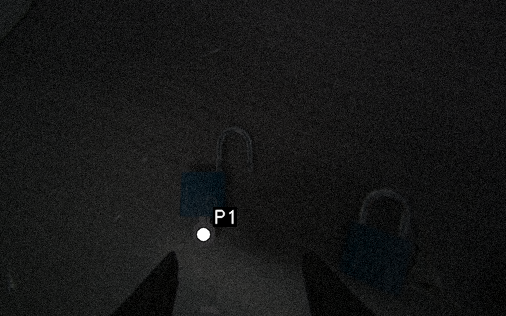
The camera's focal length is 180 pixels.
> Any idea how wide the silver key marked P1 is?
1.9cm
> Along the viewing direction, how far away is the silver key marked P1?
14.5cm
